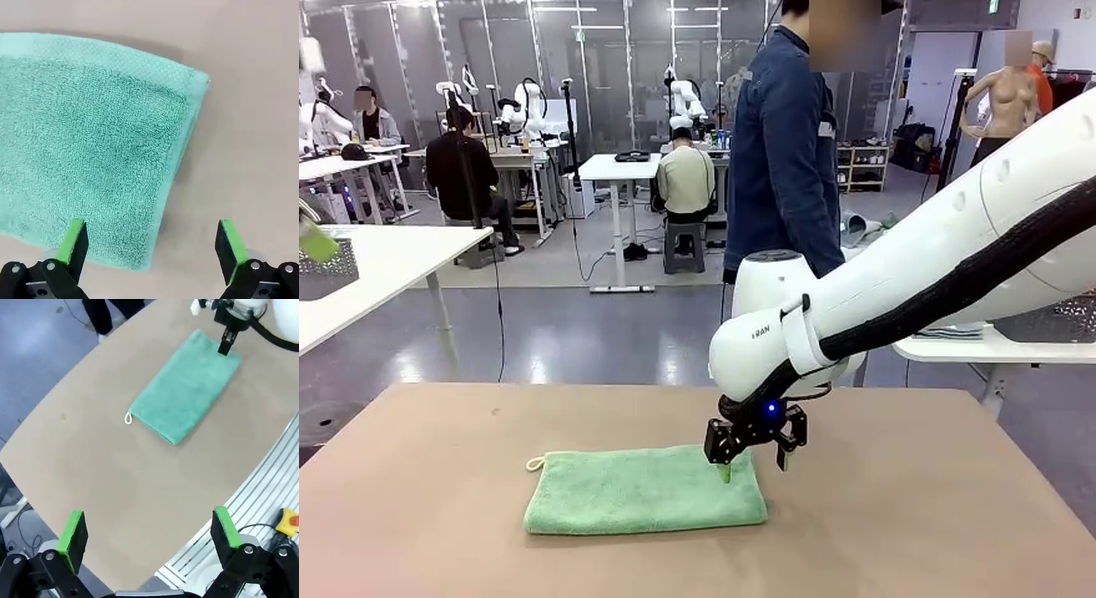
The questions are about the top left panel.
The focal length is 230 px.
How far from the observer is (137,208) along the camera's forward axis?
0.175m

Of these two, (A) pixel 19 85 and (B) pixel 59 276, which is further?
(A) pixel 19 85

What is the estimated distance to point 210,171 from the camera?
0.166 meters

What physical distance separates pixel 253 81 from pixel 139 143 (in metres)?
0.090

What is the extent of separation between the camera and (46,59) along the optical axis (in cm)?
14.0

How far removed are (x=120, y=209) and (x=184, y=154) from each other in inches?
2.61

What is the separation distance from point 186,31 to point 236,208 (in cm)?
14.0

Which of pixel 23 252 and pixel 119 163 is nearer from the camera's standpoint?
pixel 119 163

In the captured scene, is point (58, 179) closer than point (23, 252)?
Yes

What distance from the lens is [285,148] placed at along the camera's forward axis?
15.9 centimetres

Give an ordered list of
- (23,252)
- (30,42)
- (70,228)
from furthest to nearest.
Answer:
(23,252), (30,42), (70,228)

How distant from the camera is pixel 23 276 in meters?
0.079

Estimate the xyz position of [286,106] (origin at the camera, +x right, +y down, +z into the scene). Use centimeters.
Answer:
(10.0, -3.2, 14.8)

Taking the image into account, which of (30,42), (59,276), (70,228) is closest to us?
(59,276)

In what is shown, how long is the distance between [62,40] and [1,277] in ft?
0.467

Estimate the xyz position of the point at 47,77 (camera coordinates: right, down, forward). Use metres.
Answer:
(-0.070, -0.050, 0.145)

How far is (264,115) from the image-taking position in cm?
15.1

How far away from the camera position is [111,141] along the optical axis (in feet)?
0.519

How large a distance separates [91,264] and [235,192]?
0.150m

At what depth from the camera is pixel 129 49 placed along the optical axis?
0.137m

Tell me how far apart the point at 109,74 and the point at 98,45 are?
0.069 ft

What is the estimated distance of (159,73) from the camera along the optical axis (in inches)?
5.53

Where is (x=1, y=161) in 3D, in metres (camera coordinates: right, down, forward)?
(-0.123, 0.009, 0.166)
